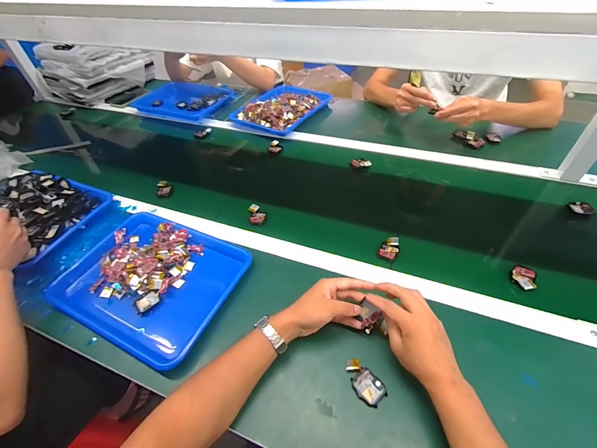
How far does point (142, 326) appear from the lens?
51.7 cm

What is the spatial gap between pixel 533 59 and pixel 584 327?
0.432 meters

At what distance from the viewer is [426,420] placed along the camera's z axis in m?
0.397

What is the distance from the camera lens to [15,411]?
1.440 ft

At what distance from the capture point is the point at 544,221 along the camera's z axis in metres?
0.794

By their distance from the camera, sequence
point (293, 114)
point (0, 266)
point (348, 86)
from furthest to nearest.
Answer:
point (348, 86) → point (293, 114) → point (0, 266)

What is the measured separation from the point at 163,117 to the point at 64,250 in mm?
638

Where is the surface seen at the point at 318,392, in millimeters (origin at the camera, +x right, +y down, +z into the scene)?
(29, 247, 430)

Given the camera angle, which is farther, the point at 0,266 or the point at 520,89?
the point at 520,89

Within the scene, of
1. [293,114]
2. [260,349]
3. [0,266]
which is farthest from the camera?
[293,114]

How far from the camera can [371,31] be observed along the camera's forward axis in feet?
1.039

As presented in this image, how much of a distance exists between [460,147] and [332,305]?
2.195 feet

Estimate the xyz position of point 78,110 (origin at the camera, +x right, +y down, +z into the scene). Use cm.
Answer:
(-82.3, -42.6, 110.2)

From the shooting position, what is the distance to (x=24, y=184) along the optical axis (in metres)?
0.734

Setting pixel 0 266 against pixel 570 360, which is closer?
pixel 570 360

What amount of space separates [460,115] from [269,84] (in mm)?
695

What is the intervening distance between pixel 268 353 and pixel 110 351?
302 millimetres

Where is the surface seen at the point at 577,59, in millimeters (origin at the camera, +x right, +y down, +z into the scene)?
(264, -156, 278)

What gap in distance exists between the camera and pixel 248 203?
69.4cm

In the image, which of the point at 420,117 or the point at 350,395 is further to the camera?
the point at 420,117

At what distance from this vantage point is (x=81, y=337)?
509 mm

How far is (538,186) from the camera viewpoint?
0.782 metres

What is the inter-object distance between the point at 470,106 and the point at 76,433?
1.202 m
